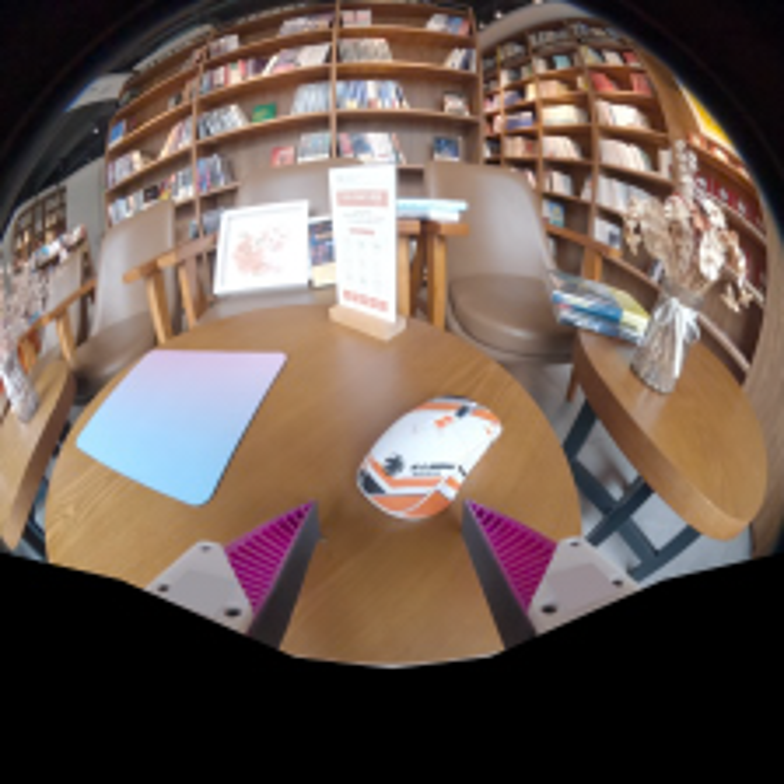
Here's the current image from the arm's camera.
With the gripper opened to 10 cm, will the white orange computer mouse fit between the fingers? Yes
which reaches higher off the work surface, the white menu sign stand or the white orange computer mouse The white menu sign stand
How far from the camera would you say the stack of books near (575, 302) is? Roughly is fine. 42 cm
